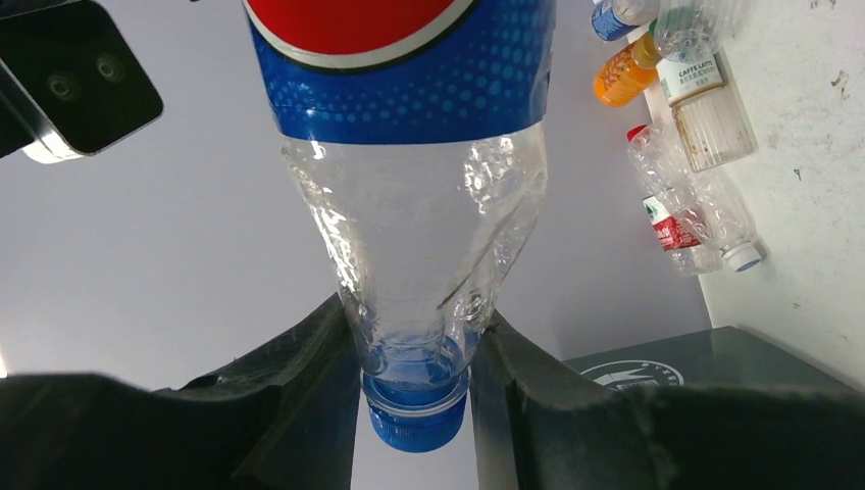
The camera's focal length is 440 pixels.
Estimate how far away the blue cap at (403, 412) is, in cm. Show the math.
True span ≈ 2.6 cm
Opposite edges: (370, 414), (463, 411)
Span in the image = √((463 - 370)² + (414 - 411)²) = 93 px
Distance = focal length · true span / span in the image = 440 · 2.6 / 93 = 12.3 cm
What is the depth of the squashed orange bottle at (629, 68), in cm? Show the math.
True span ≈ 5.7 cm
Opposite edges: (617, 54), (645, 88)
Span in the image = √((645 - 617)² + (88 - 54)²) = 44 px
Distance = focal length · true span / span in the image = 440 · 5.7 / 44 = 57.0 cm
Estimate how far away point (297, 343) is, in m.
0.096
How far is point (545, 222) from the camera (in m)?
0.697
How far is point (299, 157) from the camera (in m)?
0.072
